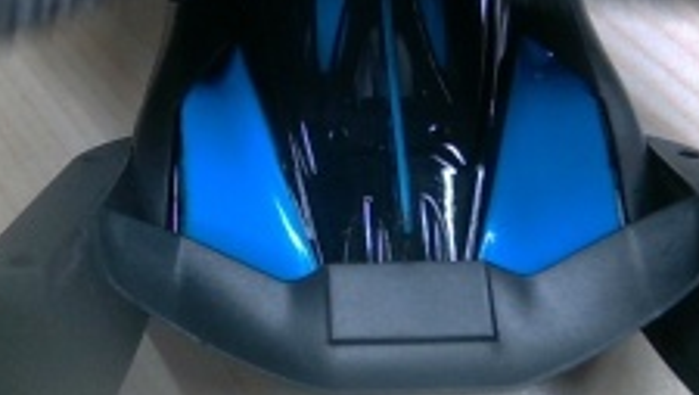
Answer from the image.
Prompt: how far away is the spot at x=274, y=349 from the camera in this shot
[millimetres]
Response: I'd say 62 millimetres.

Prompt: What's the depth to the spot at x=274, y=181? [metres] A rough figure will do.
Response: 0.07 metres, roughly.

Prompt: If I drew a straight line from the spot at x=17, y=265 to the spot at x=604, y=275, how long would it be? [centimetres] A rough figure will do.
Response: It's about 5 centimetres.

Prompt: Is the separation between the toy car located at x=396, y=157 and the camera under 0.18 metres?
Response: Yes

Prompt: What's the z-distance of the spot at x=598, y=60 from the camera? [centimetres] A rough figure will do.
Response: 8 centimetres, roughly.

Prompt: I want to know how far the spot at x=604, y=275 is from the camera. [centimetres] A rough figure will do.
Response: That's 7 centimetres.

